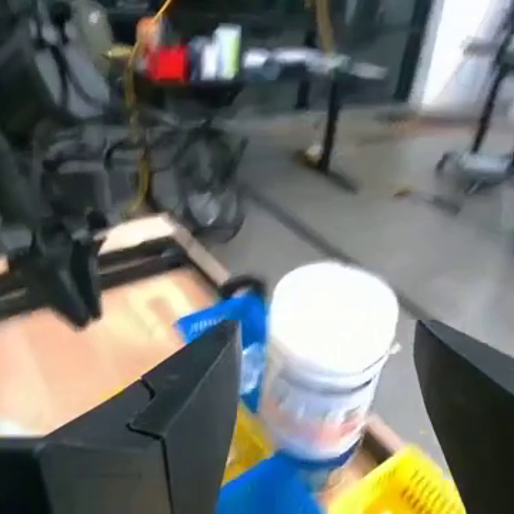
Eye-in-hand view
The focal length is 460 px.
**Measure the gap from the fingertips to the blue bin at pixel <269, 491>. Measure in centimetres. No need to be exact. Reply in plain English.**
Straight-line range from the fingertips to the blue bin at pixel <269, 491>: 38 cm.

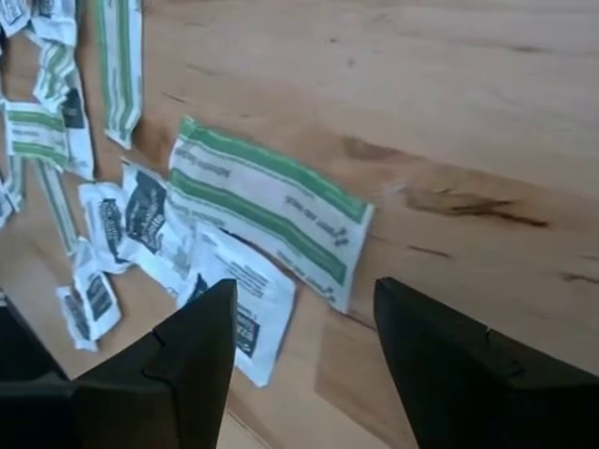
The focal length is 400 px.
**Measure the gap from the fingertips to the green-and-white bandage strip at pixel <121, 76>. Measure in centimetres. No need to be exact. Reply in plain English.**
Straight-line range from the fingertips to the green-and-white bandage strip at pixel <121, 76>: 12 cm.

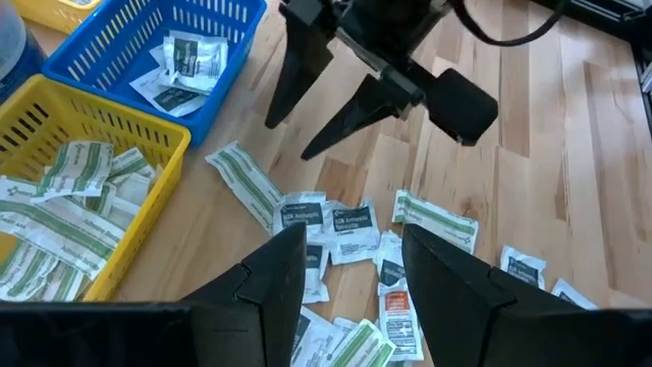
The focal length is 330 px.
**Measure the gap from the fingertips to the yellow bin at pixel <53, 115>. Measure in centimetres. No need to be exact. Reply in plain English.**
Straight-line range from the fingertips to the yellow bin at pixel <53, 115>: 26 cm.

